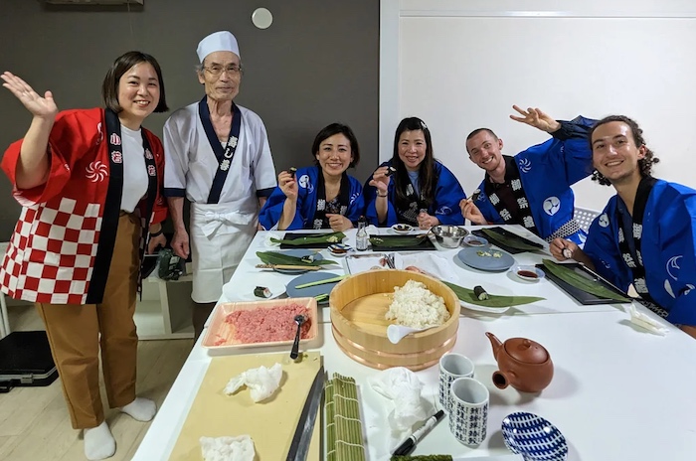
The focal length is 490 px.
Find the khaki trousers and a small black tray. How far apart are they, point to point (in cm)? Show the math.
Khaki trousers: pixel (97, 331), depth ≈ 181.2 cm
Small black tray: pixel (580, 292), depth ≈ 143.4 cm
Offset in the image plane ≈ 162.0 cm
Depth offset = 181.2 − 143.4 = 37.8 cm
Distance = √(offset in the image plane² + depth offset²) = √(162.0² + 37.8²) = 166.4 cm
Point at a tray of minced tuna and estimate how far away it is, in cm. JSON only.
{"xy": [261, 323], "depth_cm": 125.0}
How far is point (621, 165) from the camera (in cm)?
159.0
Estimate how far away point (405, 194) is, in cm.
248.3
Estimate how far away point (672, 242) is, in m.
1.47
